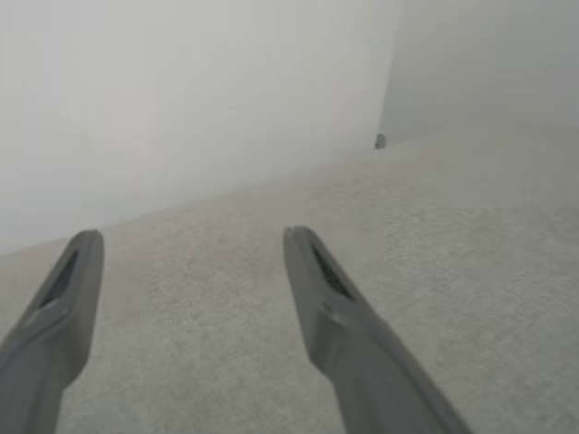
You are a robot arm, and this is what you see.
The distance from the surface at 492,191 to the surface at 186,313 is 0.289 m.
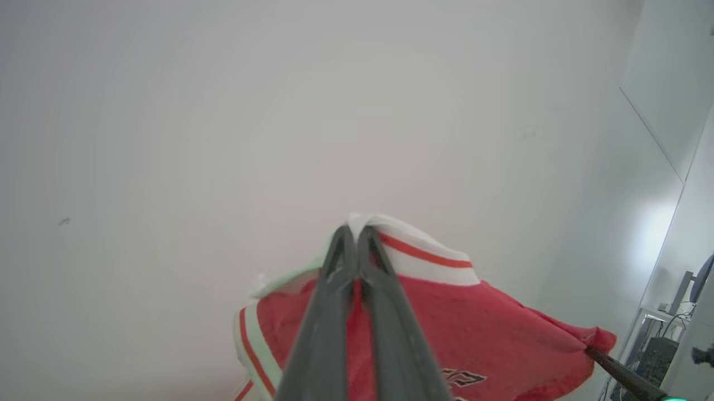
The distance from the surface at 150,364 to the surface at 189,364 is 0.038 m.
